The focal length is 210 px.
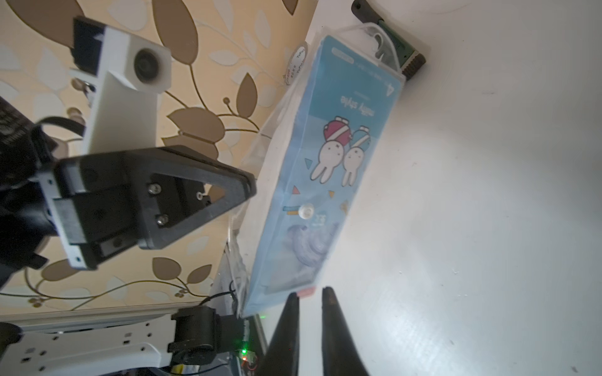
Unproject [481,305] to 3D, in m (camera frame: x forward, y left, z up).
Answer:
(0.166, -0.139, -0.089)

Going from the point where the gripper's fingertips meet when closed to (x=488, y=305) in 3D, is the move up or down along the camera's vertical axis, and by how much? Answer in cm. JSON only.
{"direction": "down", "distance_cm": 3.7}

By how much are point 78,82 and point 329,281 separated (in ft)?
2.06

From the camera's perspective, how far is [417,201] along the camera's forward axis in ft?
0.73

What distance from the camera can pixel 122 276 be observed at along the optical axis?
2.069 feet

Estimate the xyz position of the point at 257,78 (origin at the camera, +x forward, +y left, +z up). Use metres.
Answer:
(0.600, 0.138, 0.280)

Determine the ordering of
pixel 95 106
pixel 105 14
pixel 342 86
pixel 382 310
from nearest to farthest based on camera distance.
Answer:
1. pixel 342 86
2. pixel 95 106
3. pixel 382 310
4. pixel 105 14

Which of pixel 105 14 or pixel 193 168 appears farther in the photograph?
pixel 105 14

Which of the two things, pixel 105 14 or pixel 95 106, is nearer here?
pixel 95 106

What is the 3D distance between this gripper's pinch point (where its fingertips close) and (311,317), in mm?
263

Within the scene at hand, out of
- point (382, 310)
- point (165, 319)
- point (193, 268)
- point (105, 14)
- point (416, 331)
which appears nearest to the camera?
point (416, 331)

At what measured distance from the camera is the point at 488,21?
0.20m

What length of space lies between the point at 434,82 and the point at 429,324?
229 millimetres

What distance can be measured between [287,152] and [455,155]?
0.17 meters

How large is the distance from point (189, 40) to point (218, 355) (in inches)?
26.22

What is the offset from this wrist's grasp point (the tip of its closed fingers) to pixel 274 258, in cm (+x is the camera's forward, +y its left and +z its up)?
(7.0, 2.5, -0.3)

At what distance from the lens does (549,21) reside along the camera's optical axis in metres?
0.17

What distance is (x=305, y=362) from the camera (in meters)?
0.31

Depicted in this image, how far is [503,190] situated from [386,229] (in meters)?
0.11

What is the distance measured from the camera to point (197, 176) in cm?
15.4

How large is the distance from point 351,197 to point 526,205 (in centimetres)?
12.8

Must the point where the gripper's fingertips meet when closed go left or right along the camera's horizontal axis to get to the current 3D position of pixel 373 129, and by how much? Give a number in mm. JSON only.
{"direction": "right", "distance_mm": 48}

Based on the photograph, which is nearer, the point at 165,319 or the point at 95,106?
the point at 95,106

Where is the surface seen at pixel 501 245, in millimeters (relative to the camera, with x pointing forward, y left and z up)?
(163, -152, -44)

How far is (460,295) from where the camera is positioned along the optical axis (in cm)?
17.8

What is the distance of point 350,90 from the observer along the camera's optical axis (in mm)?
133

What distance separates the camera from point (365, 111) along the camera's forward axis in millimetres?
142
